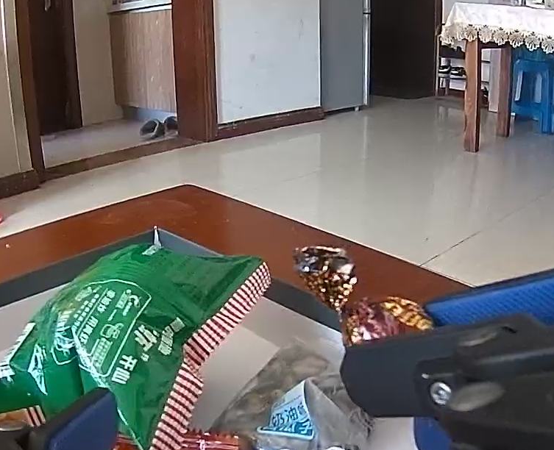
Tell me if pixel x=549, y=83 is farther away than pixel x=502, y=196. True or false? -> true
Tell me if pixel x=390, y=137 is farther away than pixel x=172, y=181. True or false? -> true
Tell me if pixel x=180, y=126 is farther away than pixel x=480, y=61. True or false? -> true
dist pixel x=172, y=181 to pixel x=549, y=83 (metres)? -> approx. 2.35 m
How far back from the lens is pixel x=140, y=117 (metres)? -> approx. 3.51 m
